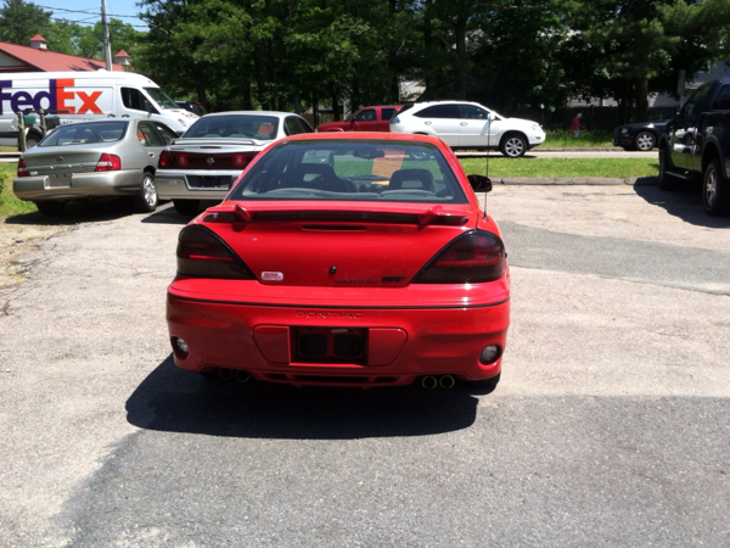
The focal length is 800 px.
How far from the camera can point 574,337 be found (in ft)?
18.7

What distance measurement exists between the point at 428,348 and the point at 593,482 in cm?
94

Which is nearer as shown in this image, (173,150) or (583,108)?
(173,150)

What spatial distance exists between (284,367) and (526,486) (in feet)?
4.12

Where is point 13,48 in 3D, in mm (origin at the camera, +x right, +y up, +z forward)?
(-21093, 13565, 47847)

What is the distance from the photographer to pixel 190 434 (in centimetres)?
400

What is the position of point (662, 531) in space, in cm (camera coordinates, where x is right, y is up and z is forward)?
(114, -99, 304)

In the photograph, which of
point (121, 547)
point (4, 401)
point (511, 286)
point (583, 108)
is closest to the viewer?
point (121, 547)

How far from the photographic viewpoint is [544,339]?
5672mm

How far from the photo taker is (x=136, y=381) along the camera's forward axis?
4797 millimetres

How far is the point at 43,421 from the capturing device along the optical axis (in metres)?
4.18

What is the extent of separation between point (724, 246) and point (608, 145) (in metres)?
21.2

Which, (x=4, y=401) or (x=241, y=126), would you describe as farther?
(x=241, y=126)

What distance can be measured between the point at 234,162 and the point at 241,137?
829 mm

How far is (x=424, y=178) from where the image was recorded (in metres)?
4.57

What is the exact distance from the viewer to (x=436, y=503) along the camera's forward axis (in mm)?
3280

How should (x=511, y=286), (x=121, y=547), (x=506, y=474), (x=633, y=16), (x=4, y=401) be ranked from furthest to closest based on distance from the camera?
(x=633, y=16), (x=511, y=286), (x=4, y=401), (x=506, y=474), (x=121, y=547)

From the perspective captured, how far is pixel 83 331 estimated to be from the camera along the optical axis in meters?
5.88

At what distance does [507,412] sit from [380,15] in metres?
34.4

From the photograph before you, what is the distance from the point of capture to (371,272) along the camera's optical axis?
151 inches

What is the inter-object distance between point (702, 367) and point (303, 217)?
9.23ft

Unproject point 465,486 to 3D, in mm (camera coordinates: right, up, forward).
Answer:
(433, -916, 3430)

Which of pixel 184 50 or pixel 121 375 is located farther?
pixel 184 50
